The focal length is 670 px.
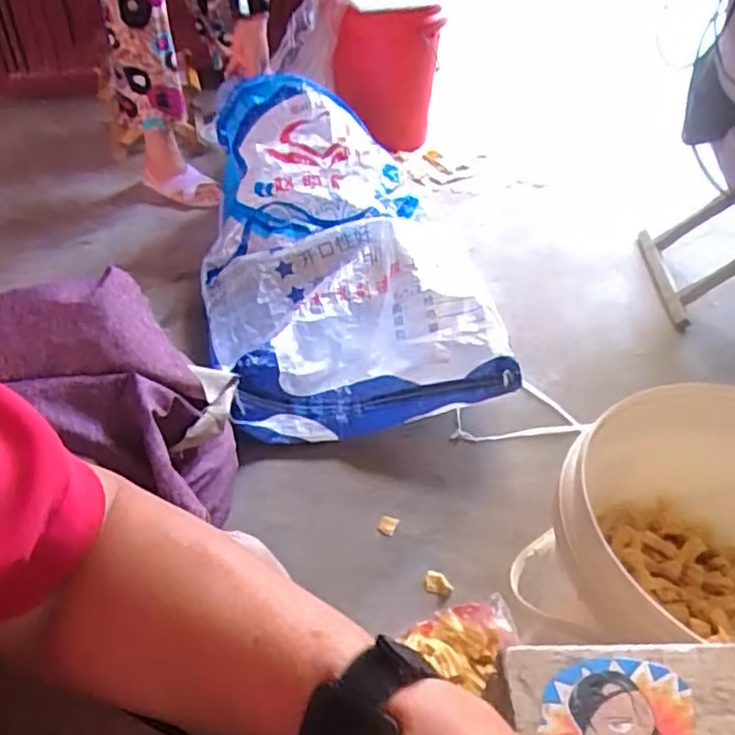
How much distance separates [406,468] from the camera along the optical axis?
1.009 m

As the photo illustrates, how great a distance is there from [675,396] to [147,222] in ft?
3.979

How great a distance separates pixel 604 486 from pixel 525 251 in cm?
87.1

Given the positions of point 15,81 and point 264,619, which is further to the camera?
point 15,81

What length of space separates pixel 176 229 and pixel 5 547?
131.3 centimetres

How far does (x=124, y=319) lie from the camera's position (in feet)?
2.438

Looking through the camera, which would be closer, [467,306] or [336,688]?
[336,688]

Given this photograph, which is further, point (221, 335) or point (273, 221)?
point (273, 221)

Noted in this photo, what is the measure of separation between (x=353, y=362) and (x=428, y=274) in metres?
0.195

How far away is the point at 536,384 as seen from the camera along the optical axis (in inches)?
45.20

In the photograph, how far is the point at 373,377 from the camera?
106.0 centimetres

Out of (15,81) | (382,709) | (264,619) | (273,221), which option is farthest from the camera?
(15,81)

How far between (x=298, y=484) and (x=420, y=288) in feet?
1.198

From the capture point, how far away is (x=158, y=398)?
74.9 centimetres

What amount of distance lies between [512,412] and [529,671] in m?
0.753

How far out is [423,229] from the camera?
4.046 ft

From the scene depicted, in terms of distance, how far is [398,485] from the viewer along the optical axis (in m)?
0.994

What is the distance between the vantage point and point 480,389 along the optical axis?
1006mm

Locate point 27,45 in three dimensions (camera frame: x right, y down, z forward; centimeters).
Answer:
(-90.8, -85.9, 176.5)

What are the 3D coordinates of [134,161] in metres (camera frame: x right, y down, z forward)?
(-0.568, -0.503, 1.617)

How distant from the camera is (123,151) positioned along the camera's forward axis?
1629 millimetres

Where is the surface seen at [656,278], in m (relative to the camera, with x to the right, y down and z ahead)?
(0.605, -0.187, 1.405)

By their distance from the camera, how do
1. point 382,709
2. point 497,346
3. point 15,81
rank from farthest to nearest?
point 15,81 > point 497,346 > point 382,709
